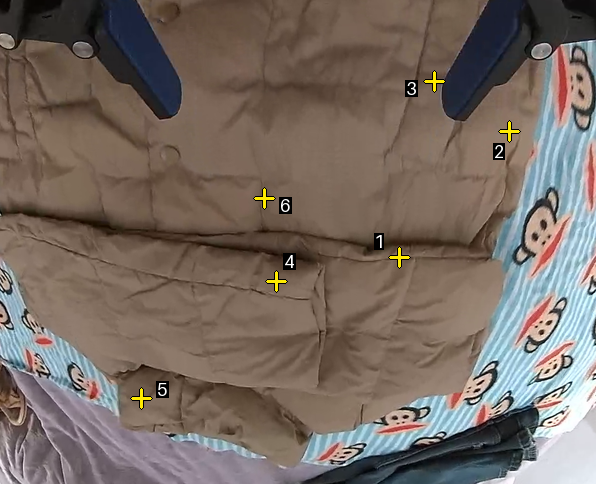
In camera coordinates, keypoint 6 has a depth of 21.1 cm.
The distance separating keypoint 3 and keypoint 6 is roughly 13.8 cm.
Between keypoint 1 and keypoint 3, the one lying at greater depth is keypoint 1.
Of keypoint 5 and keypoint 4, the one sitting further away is keypoint 5.
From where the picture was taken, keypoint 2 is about 17.6 cm away.
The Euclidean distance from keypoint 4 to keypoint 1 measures 8.7 cm.
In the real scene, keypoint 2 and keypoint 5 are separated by 43.7 cm, point to point.
